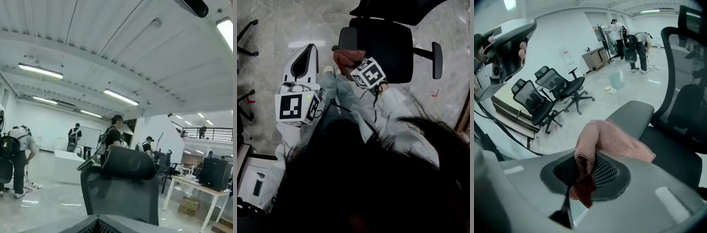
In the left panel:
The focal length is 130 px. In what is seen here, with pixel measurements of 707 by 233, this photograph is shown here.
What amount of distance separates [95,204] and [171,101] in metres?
3.894

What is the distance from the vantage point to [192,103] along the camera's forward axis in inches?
150.58

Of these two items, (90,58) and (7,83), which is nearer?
(90,58)

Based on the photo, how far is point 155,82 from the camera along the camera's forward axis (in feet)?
11.538

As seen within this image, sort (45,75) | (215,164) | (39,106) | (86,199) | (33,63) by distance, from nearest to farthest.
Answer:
1. (86,199)
2. (215,164)
3. (33,63)
4. (45,75)
5. (39,106)

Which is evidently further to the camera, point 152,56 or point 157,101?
point 157,101

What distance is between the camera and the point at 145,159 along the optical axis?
2.379 ft

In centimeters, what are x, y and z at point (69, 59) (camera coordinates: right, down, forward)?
(-111.6, -148.0, 314.6)

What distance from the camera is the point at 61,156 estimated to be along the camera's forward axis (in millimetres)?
2762

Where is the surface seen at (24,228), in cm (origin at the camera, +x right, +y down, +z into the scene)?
(-92.8, 109.6, 76.7)

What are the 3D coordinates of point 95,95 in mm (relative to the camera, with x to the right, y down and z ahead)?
(-764, -795, 4812)

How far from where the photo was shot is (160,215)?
189.7cm

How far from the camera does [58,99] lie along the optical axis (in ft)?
16.844

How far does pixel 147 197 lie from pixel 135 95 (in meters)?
4.116

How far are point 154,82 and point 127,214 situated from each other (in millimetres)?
3468

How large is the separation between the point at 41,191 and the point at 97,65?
9.273 feet

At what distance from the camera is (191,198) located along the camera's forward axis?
2.456 metres

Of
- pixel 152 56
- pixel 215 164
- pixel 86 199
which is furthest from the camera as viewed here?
pixel 152 56

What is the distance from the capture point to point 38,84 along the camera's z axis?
14.763 ft

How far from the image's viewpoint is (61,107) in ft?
17.175

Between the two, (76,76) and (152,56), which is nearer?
(152,56)

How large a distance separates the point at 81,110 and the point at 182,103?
3.911 m

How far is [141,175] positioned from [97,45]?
8.667ft
